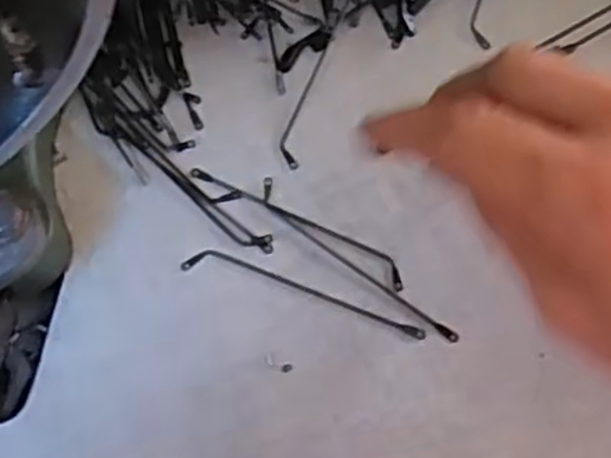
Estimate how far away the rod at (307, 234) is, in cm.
30.2
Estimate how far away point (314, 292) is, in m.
0.296
